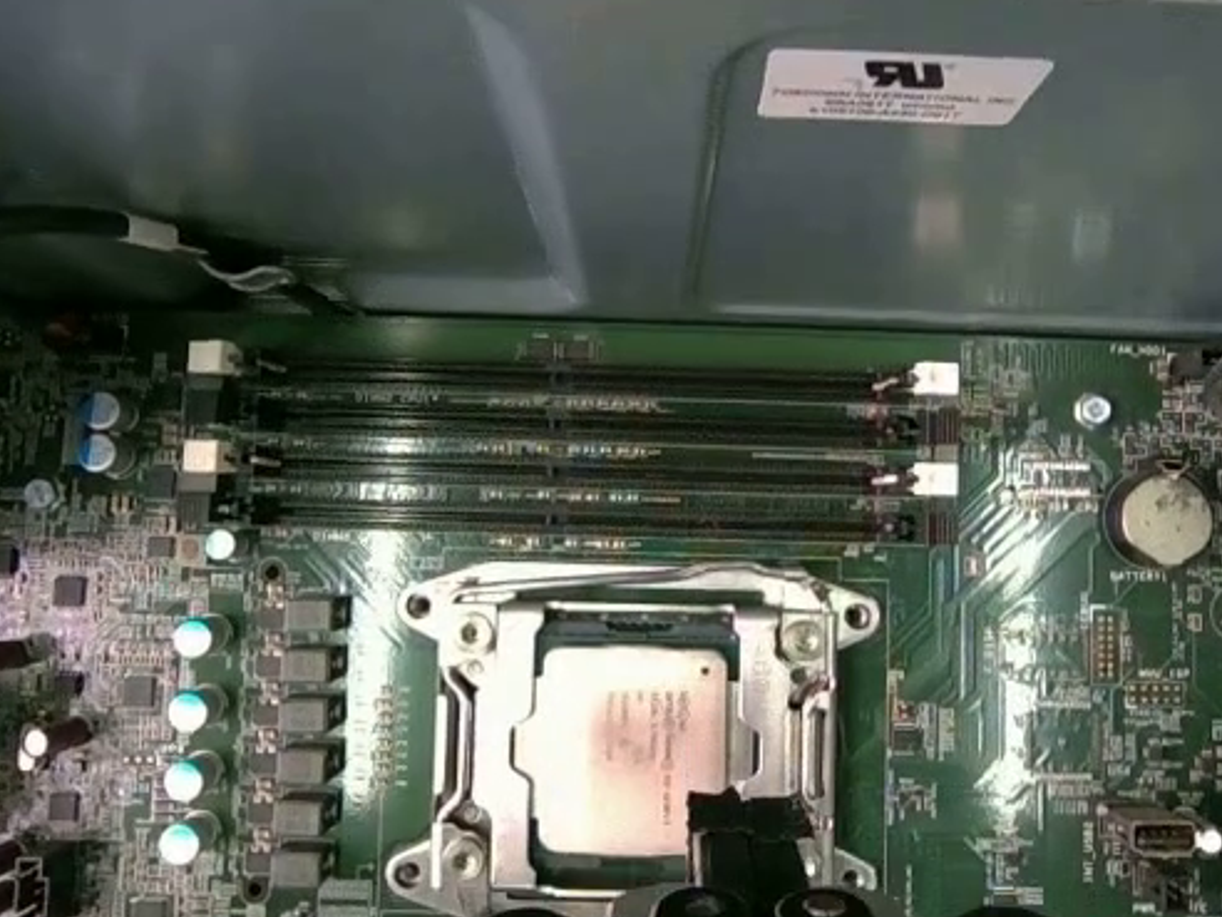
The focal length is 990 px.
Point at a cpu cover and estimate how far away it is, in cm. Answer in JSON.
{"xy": [808, 707], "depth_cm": 20.5}
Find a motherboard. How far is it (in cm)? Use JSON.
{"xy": [1036, 669], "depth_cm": 21.3}
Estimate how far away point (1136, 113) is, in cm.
11.3
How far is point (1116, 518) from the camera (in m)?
0.212
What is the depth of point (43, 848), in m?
0.199
